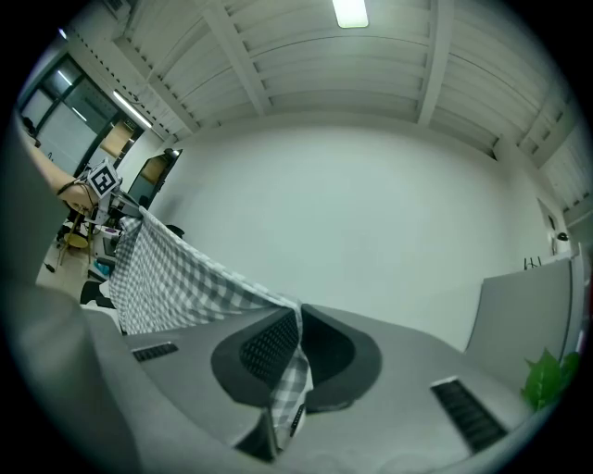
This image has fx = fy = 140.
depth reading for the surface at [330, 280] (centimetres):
62
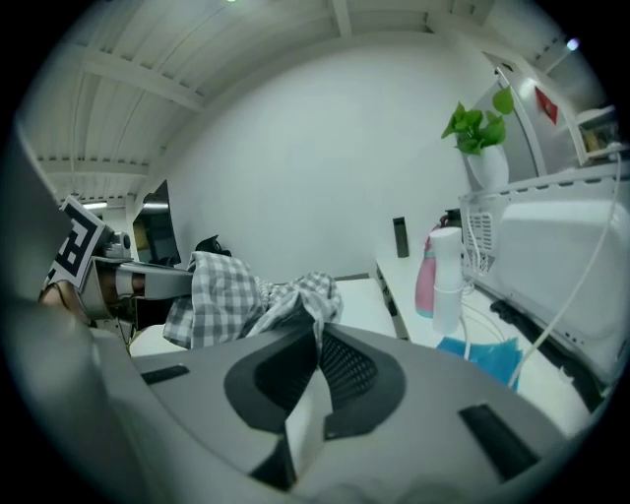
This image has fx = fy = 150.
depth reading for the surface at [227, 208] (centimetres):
112
